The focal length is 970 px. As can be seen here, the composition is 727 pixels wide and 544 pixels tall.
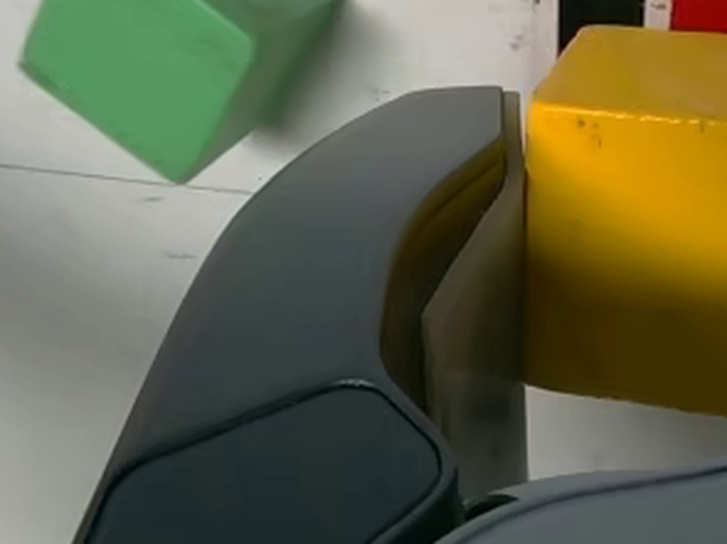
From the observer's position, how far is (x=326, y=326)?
83 millimetres

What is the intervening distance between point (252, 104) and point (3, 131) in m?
0.089

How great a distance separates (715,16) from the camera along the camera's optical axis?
143 mm

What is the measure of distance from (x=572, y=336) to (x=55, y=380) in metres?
0.221

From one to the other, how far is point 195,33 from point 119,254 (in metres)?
0.101

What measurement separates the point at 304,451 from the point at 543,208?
45 millimetres

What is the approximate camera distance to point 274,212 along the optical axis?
99 mm

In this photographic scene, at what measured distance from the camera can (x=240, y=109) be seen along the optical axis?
0.195 m

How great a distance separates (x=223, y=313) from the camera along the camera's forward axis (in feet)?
0.287

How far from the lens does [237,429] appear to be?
76mm

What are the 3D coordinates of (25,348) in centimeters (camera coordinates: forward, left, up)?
(29.5, 9.7, -2.2)

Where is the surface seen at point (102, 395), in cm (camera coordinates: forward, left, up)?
(29.5, 7.5, -3.6)

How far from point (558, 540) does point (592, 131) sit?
52 mm

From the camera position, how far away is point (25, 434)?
315mm

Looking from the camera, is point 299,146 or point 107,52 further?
point 299,146

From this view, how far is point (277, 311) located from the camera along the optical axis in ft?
0.283

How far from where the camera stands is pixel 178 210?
25.1 centimetres

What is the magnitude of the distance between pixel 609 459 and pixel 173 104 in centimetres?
13.8

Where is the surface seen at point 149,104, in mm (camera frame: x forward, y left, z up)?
(189, 40, 32)
